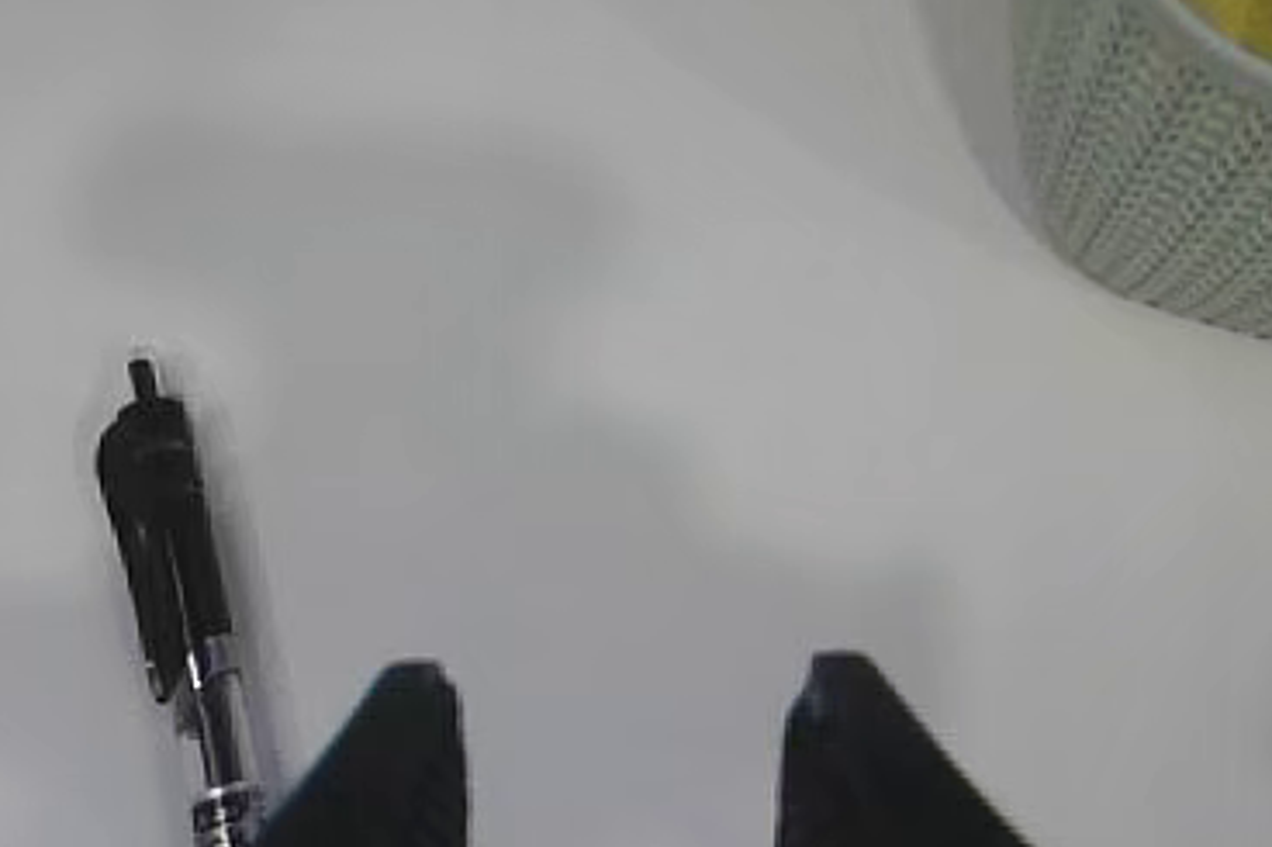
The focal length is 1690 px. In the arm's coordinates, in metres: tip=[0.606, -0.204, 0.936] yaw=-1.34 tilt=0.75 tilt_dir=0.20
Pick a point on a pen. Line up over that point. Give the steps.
Pen: pixel (171, 575)
Where the gripper would land: (564, 823)
Gap right in the picture ≈ -0.063 m
Gap up in the picture ≈ 0.038 m
Picture right, in the arm's axes = (cos(yaw), sin(yaw)) = (cos(-1.34), sin(-1.34)) = (0.229, -0.973)
Picture up, in the arm's axes = (-sin(yaw), cos(yaw)) = (0.973, 0.229)
Move = gap right × picture right + gap up × picture up = -0.063 × (0.229, -0.973) + 0.038 × (0.973, 0.229) = (0.023, 0.070) m
Goal = tip + move = (0.606, -0.204) + (0.023, 0.070) = (0.629, -0.134) m
Distance to move = √(0.023² + 0.070²) = 0.074 m
Lined up before the move (within 0.02 m)? 0.074 ≥ 0.02, so no
